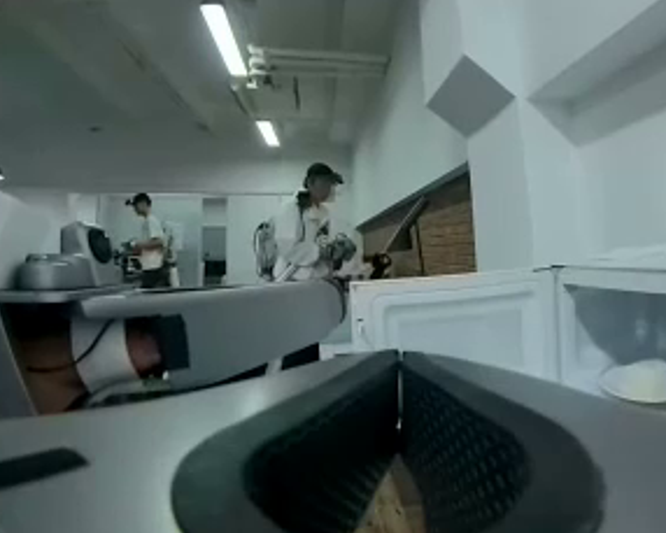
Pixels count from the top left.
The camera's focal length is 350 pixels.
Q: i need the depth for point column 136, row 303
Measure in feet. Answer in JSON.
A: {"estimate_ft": 0.4}
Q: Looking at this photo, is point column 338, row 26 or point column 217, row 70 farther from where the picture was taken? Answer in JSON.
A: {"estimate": "point column 217, row 70"}
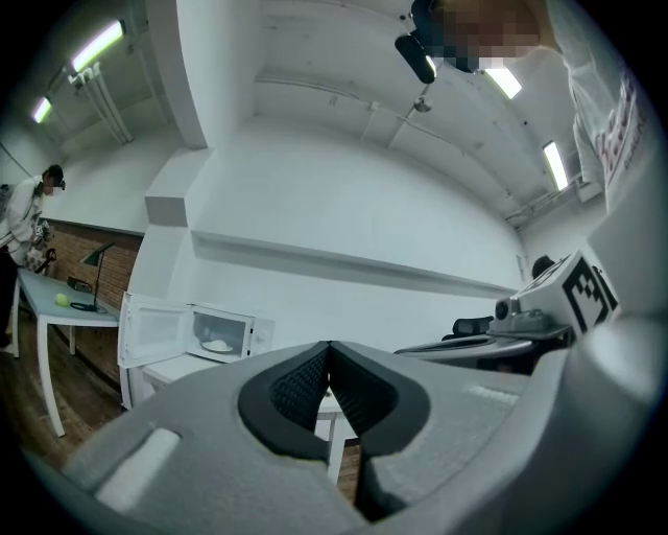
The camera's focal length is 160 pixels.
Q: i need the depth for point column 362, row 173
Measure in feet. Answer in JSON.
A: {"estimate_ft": 4.7}
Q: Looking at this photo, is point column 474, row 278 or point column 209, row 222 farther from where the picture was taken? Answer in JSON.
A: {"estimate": "point column 474, row 278"}
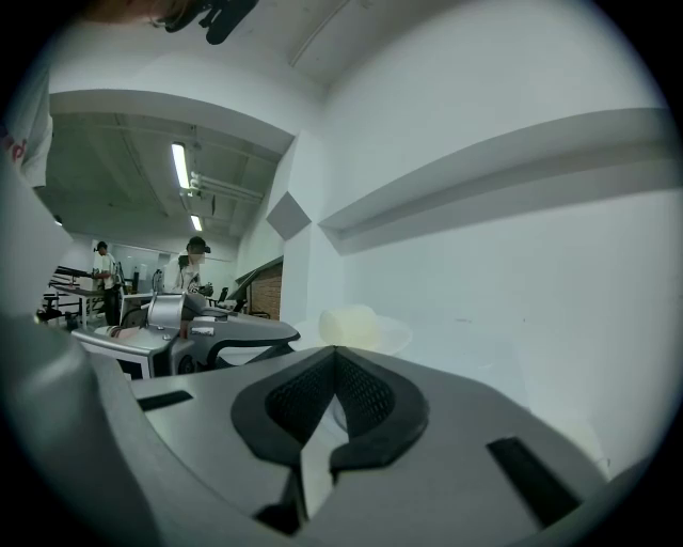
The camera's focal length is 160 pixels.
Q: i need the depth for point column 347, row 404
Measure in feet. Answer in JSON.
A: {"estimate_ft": 0.3}
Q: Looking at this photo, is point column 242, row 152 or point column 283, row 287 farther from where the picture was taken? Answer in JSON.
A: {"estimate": "point column 242, row 152"}
